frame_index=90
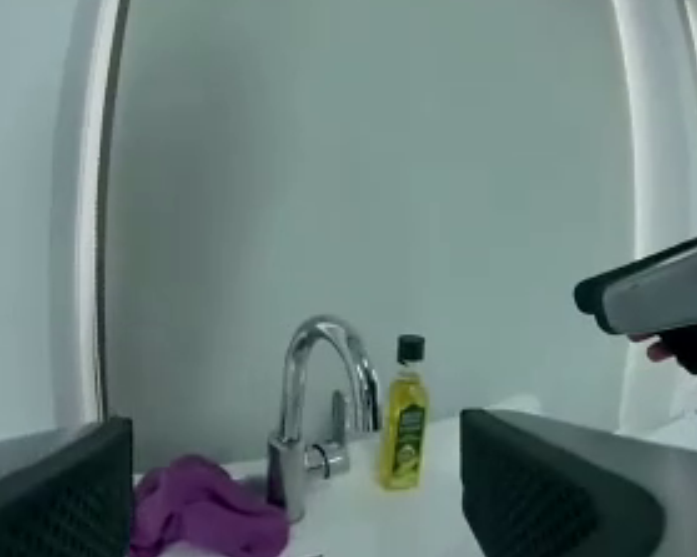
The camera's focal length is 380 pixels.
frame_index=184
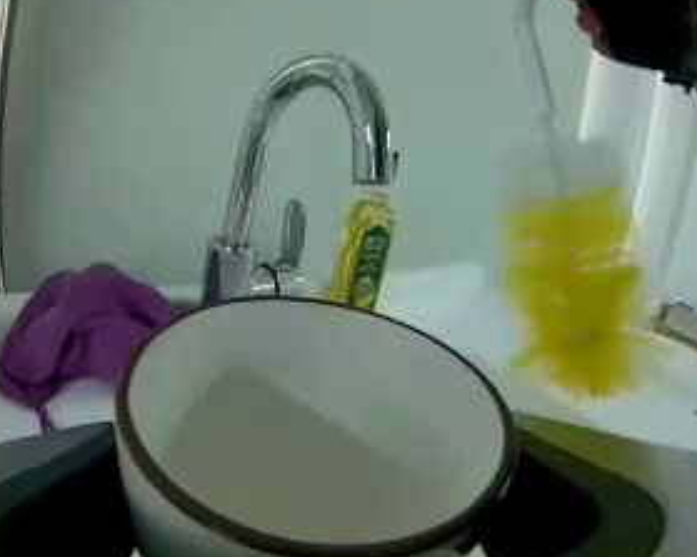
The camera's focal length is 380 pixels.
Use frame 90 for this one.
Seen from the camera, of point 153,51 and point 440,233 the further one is point 440,233.
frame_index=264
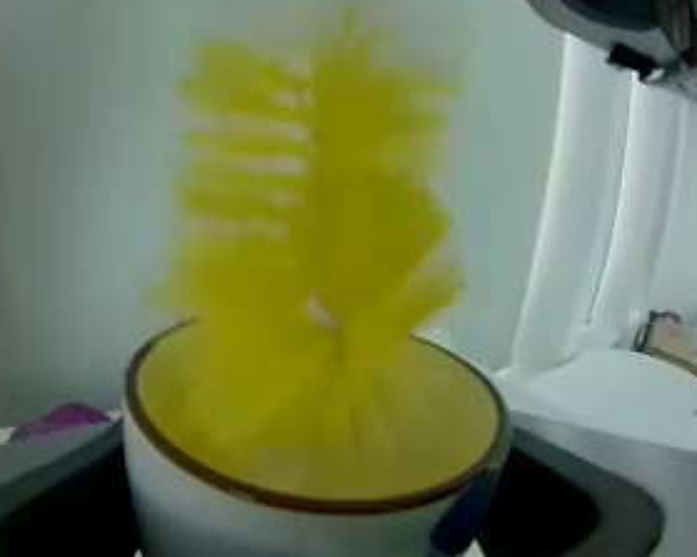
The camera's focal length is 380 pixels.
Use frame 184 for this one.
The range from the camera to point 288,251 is 0.37 meters.
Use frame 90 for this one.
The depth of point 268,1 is 0.52 meters.
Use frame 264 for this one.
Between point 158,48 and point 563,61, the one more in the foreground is point 158,48.
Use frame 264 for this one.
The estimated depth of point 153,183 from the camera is 0.40 meters.
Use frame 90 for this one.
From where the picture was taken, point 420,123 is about 0.64 meters away.
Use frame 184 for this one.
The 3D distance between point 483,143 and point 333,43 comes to 0.34 meters.
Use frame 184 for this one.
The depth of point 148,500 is 0.06 meters.
